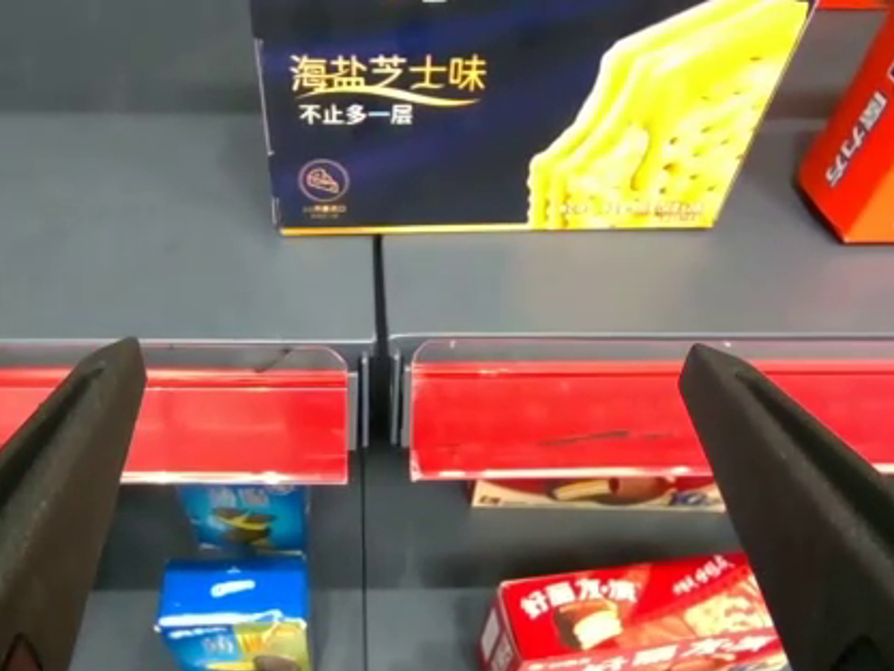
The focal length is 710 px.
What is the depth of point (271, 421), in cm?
22.3
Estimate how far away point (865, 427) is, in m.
0.229
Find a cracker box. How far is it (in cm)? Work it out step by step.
Location: (472, 114)
Endpoints: (266, 116), (760, 116)
Size in pixels = 760 - 266 = 494 px
Real size: about 15.8 cm
Distance = focal length * real size / size in pixels = 710 * 15.8 / 494 = 22.7 cm
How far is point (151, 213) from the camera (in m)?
0.262
